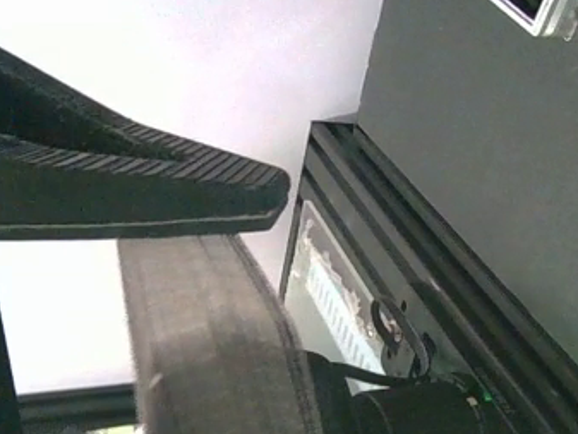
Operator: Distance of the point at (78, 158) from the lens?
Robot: 94 mm
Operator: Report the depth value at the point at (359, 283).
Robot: 488 mm
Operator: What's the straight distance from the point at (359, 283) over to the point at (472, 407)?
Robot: 174 mm
